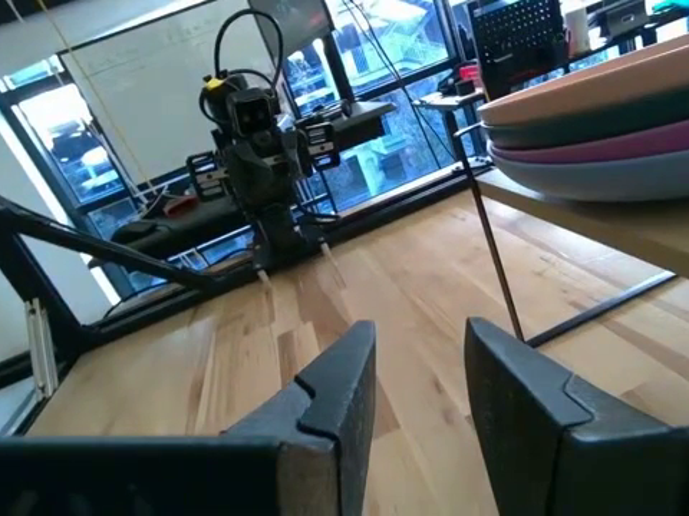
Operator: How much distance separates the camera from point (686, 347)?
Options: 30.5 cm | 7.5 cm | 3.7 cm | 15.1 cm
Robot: 30.5 cm
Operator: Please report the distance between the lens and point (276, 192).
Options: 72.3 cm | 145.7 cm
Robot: 72.3 cm
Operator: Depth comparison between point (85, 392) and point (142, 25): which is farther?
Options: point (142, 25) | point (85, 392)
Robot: point (142, 25)
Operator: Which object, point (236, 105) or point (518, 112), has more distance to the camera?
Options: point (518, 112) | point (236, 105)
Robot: point (236, 105)
